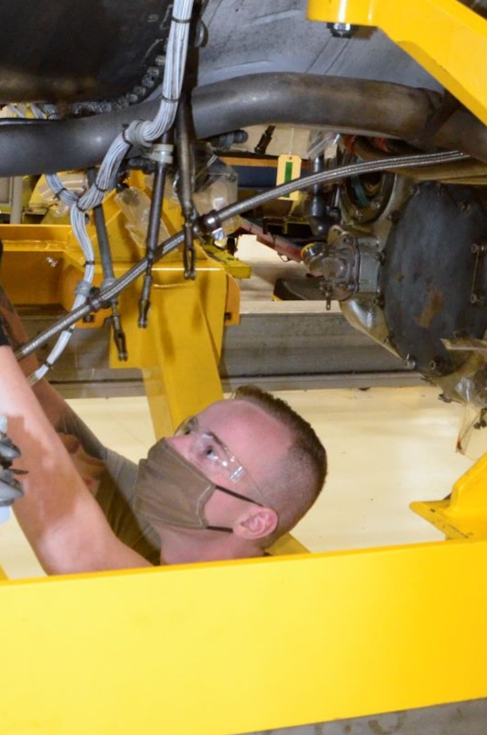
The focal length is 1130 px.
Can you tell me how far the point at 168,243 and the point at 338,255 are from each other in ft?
2.57

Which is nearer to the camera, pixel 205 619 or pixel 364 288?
pixel 205 619

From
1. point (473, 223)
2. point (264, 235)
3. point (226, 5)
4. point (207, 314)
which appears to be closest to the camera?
point (226, 5)

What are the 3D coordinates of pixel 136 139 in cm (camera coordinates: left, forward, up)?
(13, 138, 28)

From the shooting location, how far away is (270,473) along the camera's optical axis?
4.98 feet

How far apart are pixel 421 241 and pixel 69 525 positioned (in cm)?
88

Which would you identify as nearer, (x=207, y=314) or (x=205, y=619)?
(x=205, y=619)

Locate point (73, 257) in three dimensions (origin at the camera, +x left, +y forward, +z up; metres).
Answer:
(0.43, 2.82, 0.27)

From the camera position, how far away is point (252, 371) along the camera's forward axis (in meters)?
3.71

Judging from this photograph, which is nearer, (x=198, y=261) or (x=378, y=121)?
(x=378, y=121)

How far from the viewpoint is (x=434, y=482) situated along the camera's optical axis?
3.88 metres

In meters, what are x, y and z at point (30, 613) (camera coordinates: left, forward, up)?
(0.20, 1.07, -0.24)

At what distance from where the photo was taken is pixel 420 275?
2.04 m

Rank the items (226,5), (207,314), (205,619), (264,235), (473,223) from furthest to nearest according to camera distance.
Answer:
(264,235)
(207,314)
(473,223)
(226,5)
(205,619)

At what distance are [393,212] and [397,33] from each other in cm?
85

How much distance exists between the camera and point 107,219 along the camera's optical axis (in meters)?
2.77

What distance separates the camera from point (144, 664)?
1.13m

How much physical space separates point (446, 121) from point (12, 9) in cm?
57

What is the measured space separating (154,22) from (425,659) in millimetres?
846

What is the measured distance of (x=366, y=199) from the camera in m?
2.21

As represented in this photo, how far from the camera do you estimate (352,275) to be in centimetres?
225

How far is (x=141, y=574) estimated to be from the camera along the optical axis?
3.67 feet

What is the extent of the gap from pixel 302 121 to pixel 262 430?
41cm
